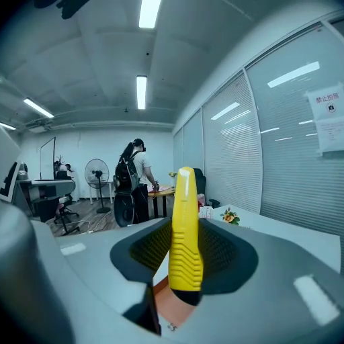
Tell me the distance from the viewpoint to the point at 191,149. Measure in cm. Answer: About 220.0 centimeters.
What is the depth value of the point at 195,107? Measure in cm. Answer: The point at 195,107 sits about 189.5 centimeters away.
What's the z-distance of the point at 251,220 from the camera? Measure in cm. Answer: It's about 55.3 centimeters away.
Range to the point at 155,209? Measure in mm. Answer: I'd estimate 1827 millimeters.
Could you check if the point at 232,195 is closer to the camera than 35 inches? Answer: No.
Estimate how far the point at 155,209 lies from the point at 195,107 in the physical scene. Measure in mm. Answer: Somewhere around 2214 millimeters.
